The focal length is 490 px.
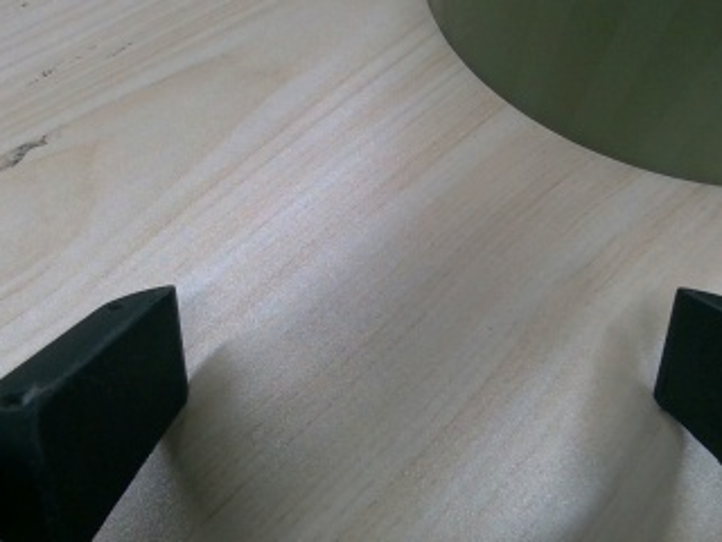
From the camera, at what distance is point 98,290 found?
4.32 inches

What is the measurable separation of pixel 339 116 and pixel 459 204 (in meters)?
0.04

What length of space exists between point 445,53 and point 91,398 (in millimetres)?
125

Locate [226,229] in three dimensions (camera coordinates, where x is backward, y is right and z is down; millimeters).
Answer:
(-116, -31, -10)

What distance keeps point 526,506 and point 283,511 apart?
44mm

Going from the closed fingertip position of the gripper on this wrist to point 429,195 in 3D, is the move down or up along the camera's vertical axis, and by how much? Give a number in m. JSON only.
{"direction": "up", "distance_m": 0.026}

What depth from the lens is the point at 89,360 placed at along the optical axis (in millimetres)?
63

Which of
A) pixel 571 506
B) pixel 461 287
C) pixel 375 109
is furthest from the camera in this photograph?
pixel 375 109

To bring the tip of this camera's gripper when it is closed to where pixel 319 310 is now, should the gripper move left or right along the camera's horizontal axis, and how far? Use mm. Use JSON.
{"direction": "left", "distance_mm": 22}

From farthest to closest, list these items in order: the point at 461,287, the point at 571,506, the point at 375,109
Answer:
the point at 375,109
the point at 461,287
the point at 571,506

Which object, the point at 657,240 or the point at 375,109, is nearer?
the point at 657,240

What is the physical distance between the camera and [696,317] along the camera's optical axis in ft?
0.25

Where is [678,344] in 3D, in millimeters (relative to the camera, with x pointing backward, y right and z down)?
(-80, 53, 12)

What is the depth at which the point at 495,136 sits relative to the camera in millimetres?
126

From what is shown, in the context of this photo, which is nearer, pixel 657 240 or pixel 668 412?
pixel 668 412

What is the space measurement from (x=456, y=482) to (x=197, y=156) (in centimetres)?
9.7

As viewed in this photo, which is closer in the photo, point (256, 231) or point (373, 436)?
point (373, 436)

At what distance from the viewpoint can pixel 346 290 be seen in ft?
0.35

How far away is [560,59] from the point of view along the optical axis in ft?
0.36

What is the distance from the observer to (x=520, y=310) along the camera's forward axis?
4.10 inches

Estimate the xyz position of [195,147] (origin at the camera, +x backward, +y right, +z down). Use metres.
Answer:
(-0.127, -0.043, -0.032)

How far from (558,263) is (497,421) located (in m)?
0.04

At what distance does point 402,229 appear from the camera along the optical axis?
114 mm

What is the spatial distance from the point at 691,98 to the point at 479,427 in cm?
8.1

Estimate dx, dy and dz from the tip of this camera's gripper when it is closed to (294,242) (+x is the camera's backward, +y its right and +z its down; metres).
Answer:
(0.000, -0.029, -0.014)

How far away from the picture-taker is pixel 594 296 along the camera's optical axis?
10.5 cm

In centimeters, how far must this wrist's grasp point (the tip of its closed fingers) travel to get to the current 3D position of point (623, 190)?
5.8
